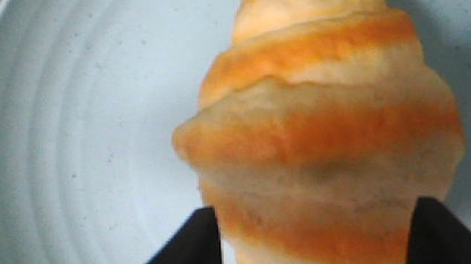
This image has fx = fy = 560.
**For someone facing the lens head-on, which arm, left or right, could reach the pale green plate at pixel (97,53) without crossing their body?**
right

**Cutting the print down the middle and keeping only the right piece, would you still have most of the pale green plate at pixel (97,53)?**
no

